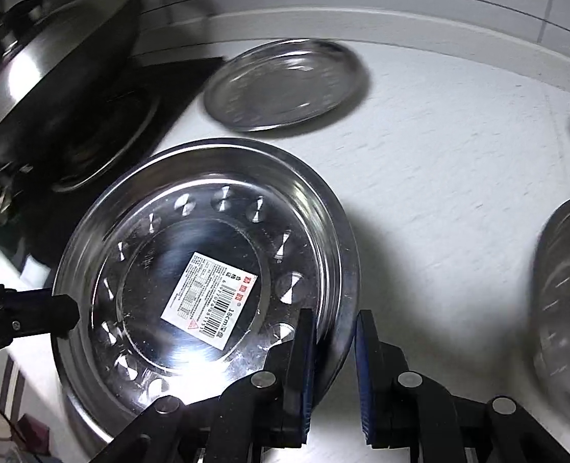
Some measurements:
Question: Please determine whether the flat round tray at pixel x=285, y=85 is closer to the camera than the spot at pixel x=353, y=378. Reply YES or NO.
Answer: NO

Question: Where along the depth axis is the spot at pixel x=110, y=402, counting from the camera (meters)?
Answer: 0.124 meters

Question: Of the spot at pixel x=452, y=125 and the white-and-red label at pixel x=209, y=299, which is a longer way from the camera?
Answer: the spot at pixel x=452, y=125

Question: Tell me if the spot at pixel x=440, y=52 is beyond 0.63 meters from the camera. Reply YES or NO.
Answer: NO

